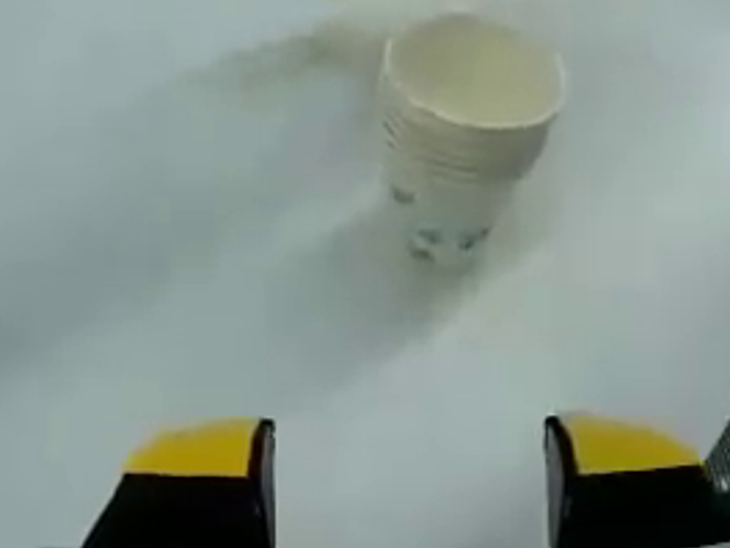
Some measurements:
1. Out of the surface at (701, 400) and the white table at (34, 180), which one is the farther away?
The white table at (34, 180) sits farther back.
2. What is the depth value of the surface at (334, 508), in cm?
Roughly 23.2 cm from the viewpoint.
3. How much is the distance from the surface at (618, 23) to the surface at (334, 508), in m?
Looks like 0.445 m.
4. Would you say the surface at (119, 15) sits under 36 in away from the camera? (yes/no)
Yes
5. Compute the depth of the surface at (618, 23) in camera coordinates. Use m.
It's roughly 0.443 m from the lens.
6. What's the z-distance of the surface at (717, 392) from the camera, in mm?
Its depth is about 263 mm.
